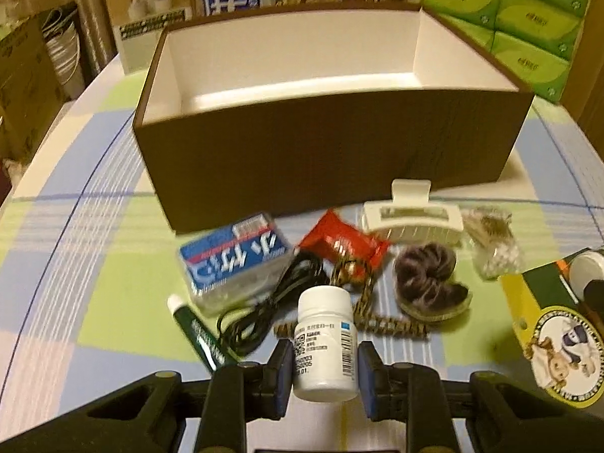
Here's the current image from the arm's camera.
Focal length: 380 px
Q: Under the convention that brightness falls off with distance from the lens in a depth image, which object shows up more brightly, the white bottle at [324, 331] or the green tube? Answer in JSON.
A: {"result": "the white bottle"}
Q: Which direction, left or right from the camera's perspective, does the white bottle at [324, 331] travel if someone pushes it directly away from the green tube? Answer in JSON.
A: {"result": "right"}
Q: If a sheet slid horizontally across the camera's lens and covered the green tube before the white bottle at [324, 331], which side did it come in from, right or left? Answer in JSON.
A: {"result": "left"}
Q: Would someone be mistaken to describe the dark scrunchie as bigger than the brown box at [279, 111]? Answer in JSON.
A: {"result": "yes"}
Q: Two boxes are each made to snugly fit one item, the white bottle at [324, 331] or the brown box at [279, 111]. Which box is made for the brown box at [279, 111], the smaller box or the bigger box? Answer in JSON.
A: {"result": "the bigger box"}
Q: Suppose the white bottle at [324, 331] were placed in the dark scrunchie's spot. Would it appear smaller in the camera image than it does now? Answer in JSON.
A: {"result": "yes"}
